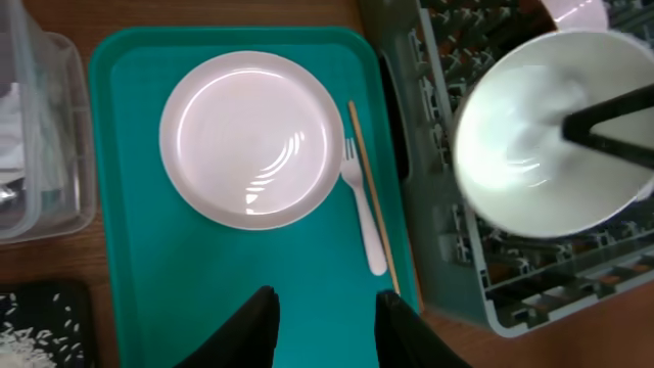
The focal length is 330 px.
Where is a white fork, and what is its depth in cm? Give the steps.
Location: (351, 169)
Endpoints: (344, 144), (379, 275)
Apparent span = √((379 − 344)² + (275 − 144)²) = 136 px
Actual span ≈ 15.4 cm
Depth = focal length × actual span / apparent span = 330 × 15.4 / 136 = 37.4 cm
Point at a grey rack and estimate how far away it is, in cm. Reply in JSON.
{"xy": [507, 281], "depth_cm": 41.5}
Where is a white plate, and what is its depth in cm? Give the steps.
Location: (250, 133)
Endpoints: (160, 127), (341, 153)
Apparent span = √((341 − 160)² + (153 − 127)²) = 183 px
Actual span ≈ 18.5 cm
Depth = focal length × actual span / apparent span = 330 × 18.5 / 183 = 33.4 cm
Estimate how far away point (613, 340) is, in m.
0.48
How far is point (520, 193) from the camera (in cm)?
24.5
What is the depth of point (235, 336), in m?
0.06
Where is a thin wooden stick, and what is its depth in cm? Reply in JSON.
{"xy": [351, 103], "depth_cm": 38.9}
